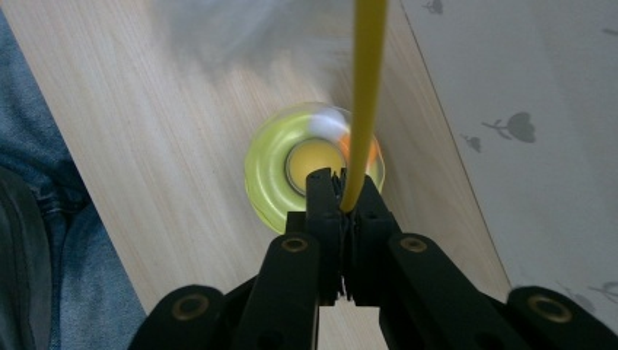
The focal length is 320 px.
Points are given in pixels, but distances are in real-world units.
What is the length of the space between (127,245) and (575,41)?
0.299 meters

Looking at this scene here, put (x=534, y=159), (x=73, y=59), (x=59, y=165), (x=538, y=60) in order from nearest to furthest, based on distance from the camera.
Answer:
(x=538, y=60) < (x=534, y=159) < (x=73, y=59) < (x=59, y=165)

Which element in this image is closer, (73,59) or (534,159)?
(534,159)

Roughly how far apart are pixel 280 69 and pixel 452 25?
124 mm

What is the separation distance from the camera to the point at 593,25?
122mm

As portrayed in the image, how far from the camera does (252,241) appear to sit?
25.3 centimetres

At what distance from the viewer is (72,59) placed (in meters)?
0.240

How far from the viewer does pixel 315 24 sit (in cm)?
24.9

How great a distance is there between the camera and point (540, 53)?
148mm

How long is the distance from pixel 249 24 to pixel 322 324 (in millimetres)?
247

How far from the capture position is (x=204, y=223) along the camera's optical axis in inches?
9.84

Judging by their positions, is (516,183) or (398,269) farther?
(516,183)

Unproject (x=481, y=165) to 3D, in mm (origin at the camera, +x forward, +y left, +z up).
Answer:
(228, -125, 7)

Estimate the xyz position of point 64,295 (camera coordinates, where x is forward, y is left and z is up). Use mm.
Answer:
(262, 203, -101)

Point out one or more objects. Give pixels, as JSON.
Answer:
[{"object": "thin rod", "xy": [365, 102]}]

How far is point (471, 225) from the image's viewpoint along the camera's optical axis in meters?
0.262

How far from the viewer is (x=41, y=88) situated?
0.784ft

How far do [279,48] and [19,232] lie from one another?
247 millimetres
